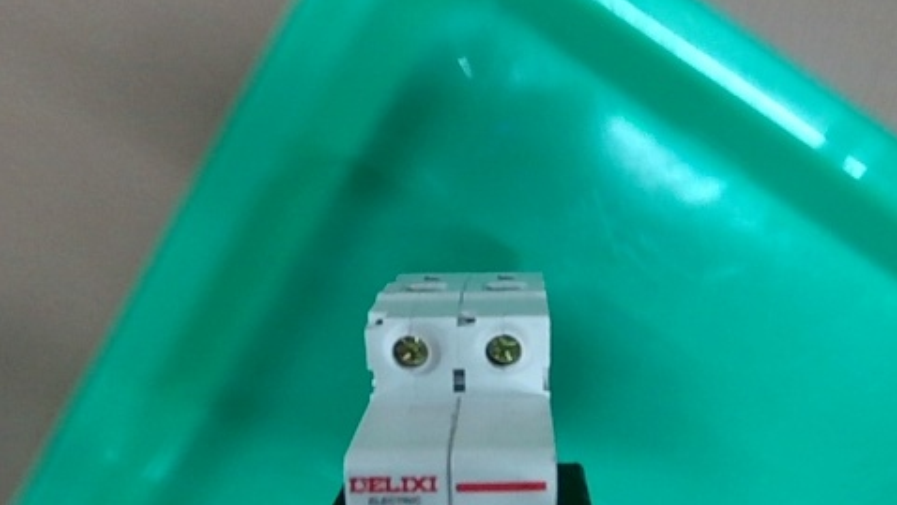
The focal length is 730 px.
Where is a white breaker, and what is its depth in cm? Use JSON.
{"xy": [453, 475], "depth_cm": 13.0}
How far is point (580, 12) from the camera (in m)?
0.166
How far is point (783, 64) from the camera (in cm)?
16.4
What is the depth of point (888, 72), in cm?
18.6
